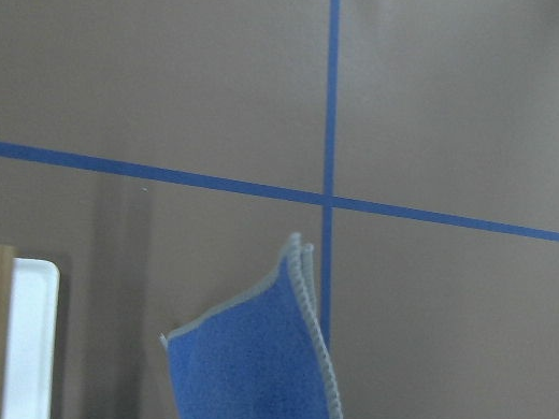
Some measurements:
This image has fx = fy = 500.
distance camera the towel located at <251, 400>
Report lengths in cm. Leave out the unit. -> 21.4
Tell me whether pixel <433, 120> is closer to the camera than pixel <102, 173>. (yes/no) -> No.
Is the gap between the camera and pixel <539, 215> smaller than 130 cm? (yes/no) -> Yes.
From the camera's point of view, which is nearer: pixel <319, 165> or pixel <111, 87>? -> pixel <111, 87>
distance camera pixel <413, 211>
Report lengths in cm. Leave out the unit. -> 48.8
What is the depth value of pixel <103, 361> (cm)? Leave out the unit. -> 35.6
